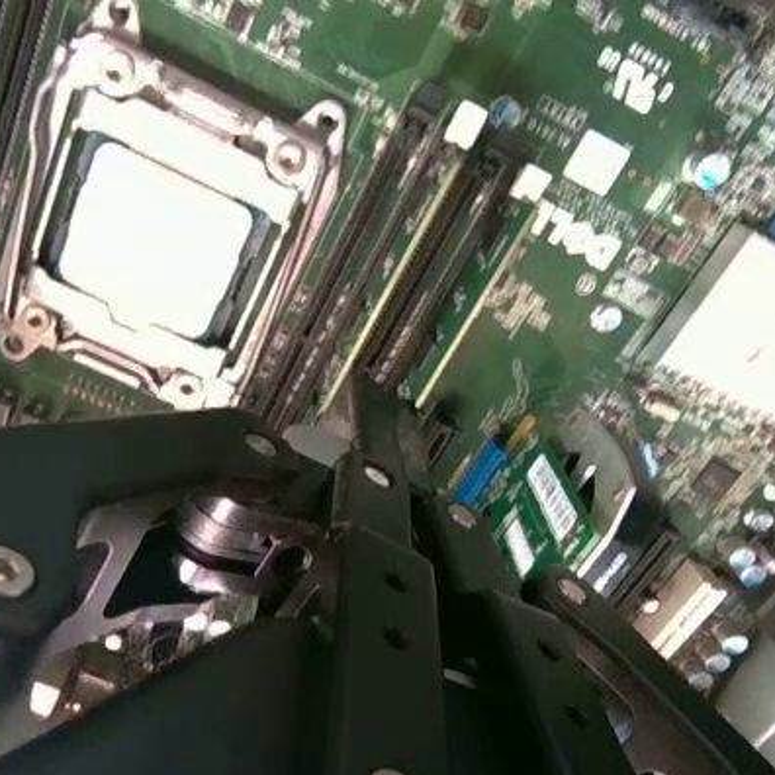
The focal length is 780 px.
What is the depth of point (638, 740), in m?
0.11
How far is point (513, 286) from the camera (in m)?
0.22
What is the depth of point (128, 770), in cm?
6.5
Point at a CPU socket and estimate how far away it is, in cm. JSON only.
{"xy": [179, 204], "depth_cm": 20.1}
